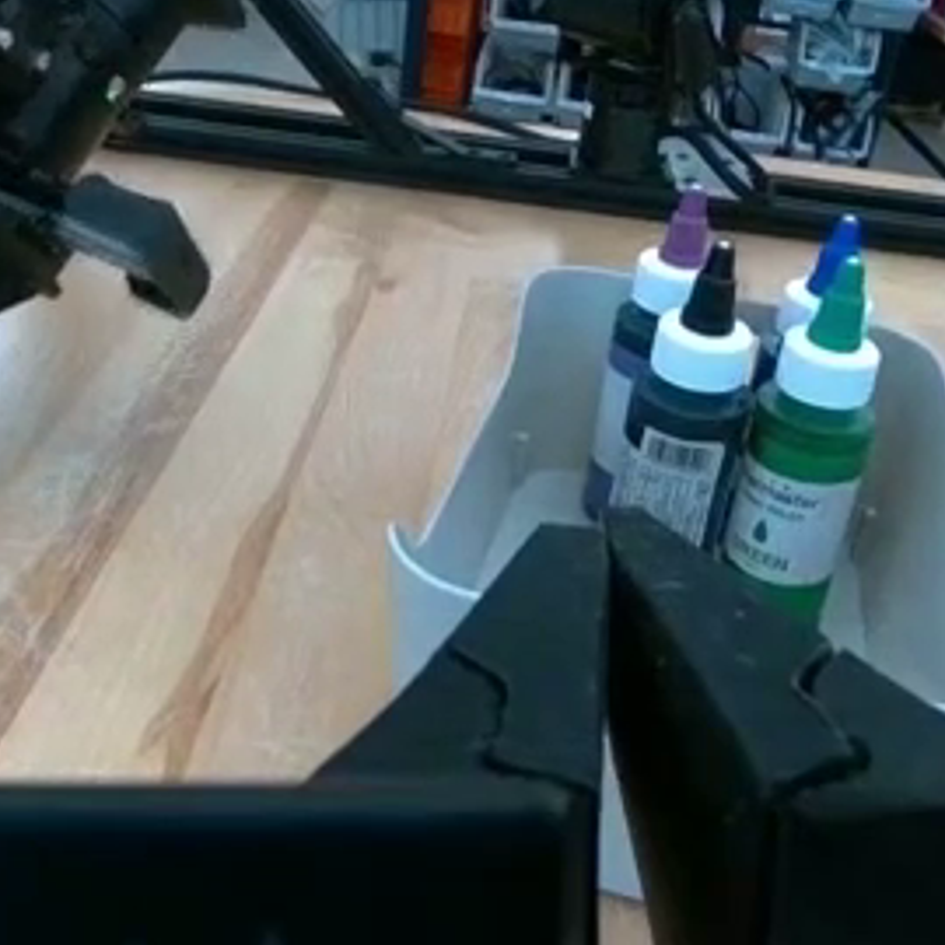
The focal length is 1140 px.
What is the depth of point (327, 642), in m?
0.333
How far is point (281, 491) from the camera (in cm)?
39.9
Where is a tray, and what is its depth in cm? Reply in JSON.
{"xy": [929, 617], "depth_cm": 31.9}
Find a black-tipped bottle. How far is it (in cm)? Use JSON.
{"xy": [680, 425], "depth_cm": 32.2}
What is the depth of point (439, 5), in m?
2.526
